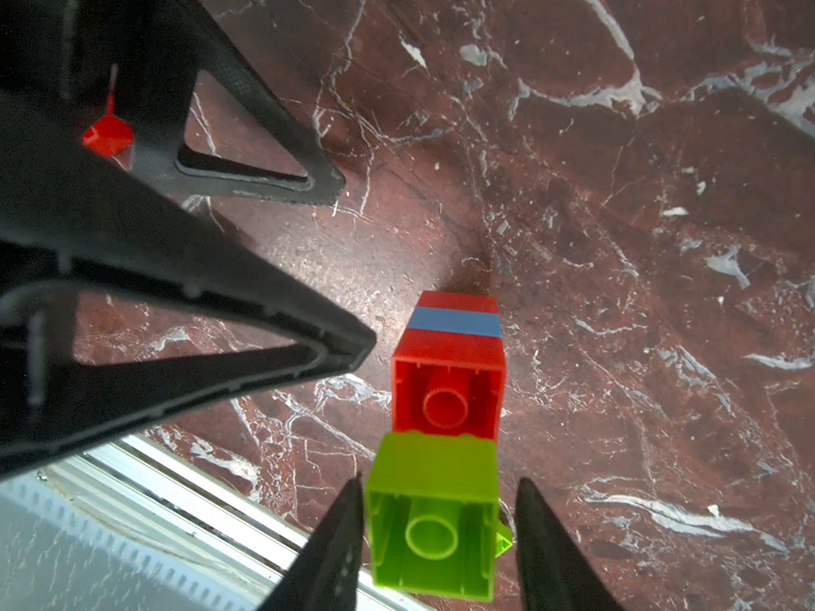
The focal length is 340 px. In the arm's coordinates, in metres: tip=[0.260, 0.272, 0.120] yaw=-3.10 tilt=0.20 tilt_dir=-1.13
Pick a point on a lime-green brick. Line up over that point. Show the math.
Lime-green brick: pixel (431, 508)
Spot straight below the gripper: (439, 496)
Error right in the picture ≈ -0.002 m
Error up in the picture ≈ 0.006 m, after correcting for the viewing angle (in raw pixels, the point is below the landing spot)
Picture right, in the arm's axes = (cos(yaw), sin(yaw)) = (cos(-3.10), sin(-3.10)) = (-0.999, -0.042)
Picture up, in the arm's axes = (-sin(yaw), cos(yaw)) = (0.042, -0.999)
Move = error right × picture right + error up × picture up = -0.002 × (-0.999, -0.042) + 0.006 × (0.042, -0.999) = (0.002, -0.006) m
Goal = tip + move = (0.260, 0.272) + (0.002, -0.006) = (0.262, 0.266) m
Distance to move = √(0.002² + (-0.006)²) = 0.006 m
Already lined up (within 0.02 m)? 0.006 < 0.02, so yes
